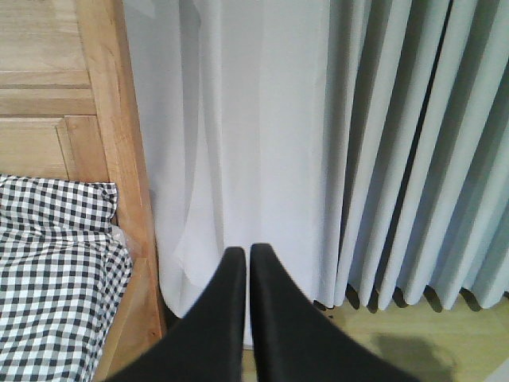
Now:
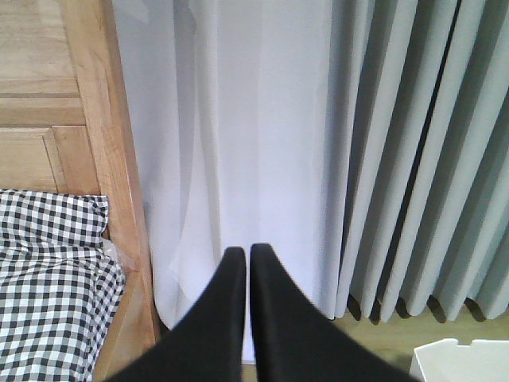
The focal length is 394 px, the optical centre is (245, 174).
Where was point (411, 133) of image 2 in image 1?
[407, 125]
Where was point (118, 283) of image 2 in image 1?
[126, 266]
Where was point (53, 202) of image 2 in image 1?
[65, 189]
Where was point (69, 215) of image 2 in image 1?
[80, 201]
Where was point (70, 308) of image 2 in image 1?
[82, 285]
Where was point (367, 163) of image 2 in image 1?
[365, 155]
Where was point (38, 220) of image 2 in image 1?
[51, 206]
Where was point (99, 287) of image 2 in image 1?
[108, 269]
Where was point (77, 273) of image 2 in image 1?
[88, 254]
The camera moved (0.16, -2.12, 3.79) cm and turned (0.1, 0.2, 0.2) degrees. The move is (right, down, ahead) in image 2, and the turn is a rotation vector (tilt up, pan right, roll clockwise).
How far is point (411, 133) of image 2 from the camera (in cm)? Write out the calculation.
In image 1: (407, 125)
Lens distortion: small
With the camera's turn undone = (407, 125) rotated by (-0.1, -0.2, -0.2) degrees = (405, 125)
Disparity in y = 125 - 133 = -8 px, too small to triangulate
Depth by eye ~ 93.1 cm
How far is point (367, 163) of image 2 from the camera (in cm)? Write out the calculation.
In image 1: (365, 155)
Lens distortion: small
With the camera's turn undone = (365, 155) rotated by (-0.1, -0.2, -0.2) degrees = (363, 155)
Disparity in y = 155 - 163 = -8 px, too small to triangulate
Depth by eye ~ 96.5 cm
